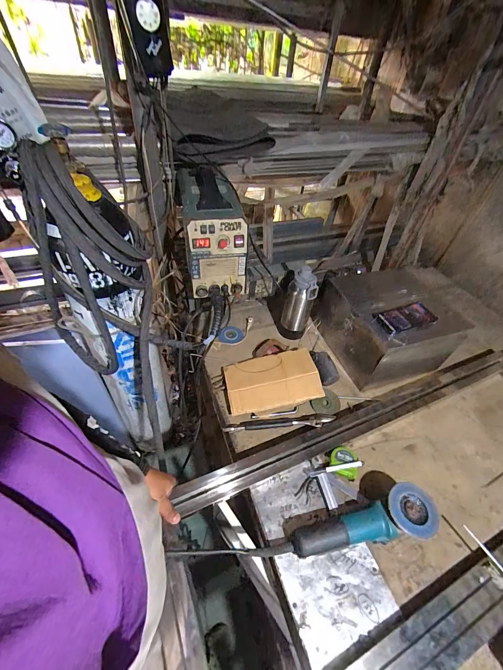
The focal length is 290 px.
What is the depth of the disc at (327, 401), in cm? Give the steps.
Edges: (316, 414), (337, 394)
Physical span ≈ 8.0 cm
Span in the image = √((337 − 316)² + (414 − 394)²) = 29 px
Distance from the camera = focal length × physical span ÷ span in the image = 290 × 8.0 ÷ 29 = 80.0 cm
